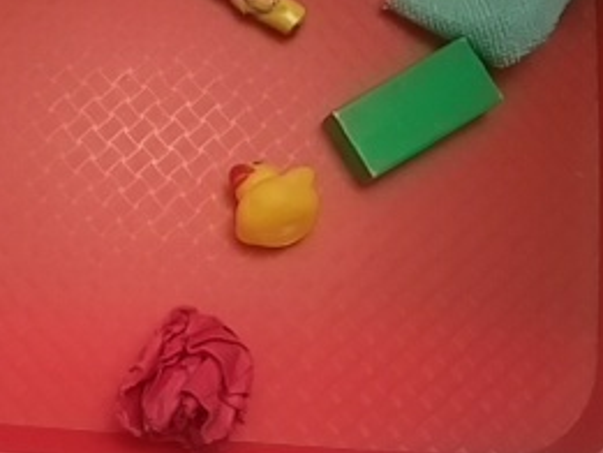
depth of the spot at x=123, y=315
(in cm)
Depth: 28.7 cm.
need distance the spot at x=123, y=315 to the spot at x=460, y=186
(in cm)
approx 14.3 cm
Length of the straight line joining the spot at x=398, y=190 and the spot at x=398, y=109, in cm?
Straight line: 3.1 cm.
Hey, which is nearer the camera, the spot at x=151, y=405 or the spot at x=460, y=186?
The spot at x=151, y=405 sits closer.
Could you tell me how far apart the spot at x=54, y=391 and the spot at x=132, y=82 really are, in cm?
roughly 12.6 cm
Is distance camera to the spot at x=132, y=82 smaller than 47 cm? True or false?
true
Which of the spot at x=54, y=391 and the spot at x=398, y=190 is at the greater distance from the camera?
The spot at x=398, y=190 is further.
